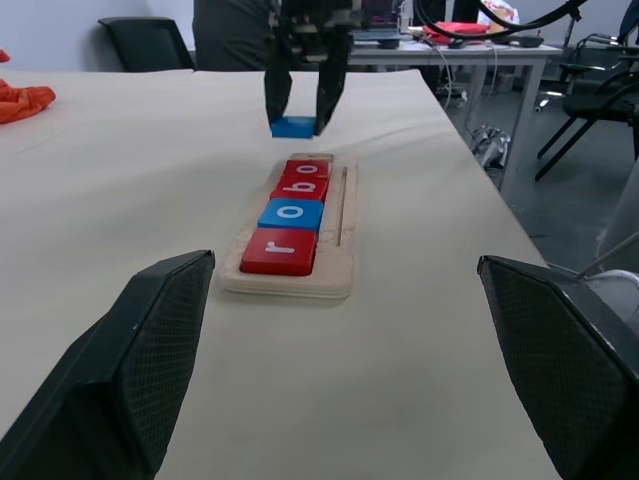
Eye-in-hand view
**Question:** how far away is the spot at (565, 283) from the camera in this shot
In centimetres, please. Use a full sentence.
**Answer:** The z-distance from the camera to the spot at (565, 283) is 7.2 centimetres.

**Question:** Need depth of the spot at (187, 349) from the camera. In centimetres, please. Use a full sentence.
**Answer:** From the lens, the spot at (187, 349) is about 8.2 centimetres away.

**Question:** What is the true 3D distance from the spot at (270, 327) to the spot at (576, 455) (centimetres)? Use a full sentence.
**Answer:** From the spot at (270, 327) to the spot at (576, 455) it is 10.7 centimetres.

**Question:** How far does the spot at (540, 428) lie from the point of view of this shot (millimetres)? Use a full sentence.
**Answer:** From the lens, the spot at (540, 428) is about 75 millimetres away.

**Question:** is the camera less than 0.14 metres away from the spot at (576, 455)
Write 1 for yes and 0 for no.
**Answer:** 1

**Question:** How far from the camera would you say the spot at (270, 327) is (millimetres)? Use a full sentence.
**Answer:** The camera sees the spot at (270, 327) at a depth of 152 millimetres.

